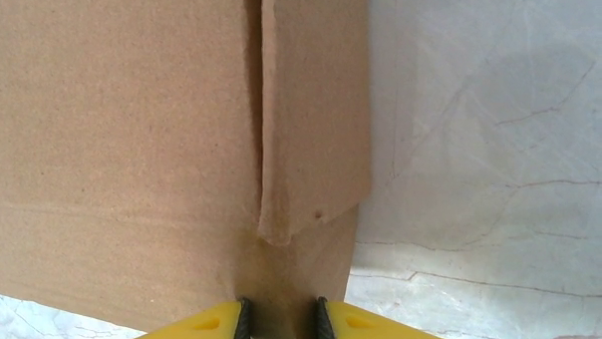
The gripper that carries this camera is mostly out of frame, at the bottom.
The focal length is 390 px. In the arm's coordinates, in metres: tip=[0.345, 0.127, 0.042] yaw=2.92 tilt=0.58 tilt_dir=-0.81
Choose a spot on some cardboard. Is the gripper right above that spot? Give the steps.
Cardboard: pixel (166, 117)
Spot straight below the gripper: (284, 323)
Gap right in the picture ≈ -0.018 m
Gap up in the picture ≈ 0.049 m
Picture right, in the arm's axes = (cos(yaw), sin(yaw)) = (cos(2.92), sin(2.92)) = (-0.976, 0.220)
Picture up, in the arm's axes = (-sin(yaw), cos(yaw)) = (-0.220, -0.976)
Move = gap right · picture right + gap up · picture up = -0.018 · (-0.976, 0.220) + 0.049 · (-0.220, -0.976) = (0.007, -0.052) m
New position = tip + move = (0.345, 0.127) + (0.007, -0.052) = (0.352, 0.075) m
Length of the move = √(0.007² + (-0.052)²) = 0.052 m
Lined up (within 0.02 m)? 0.052 ≥ 0.02, so no
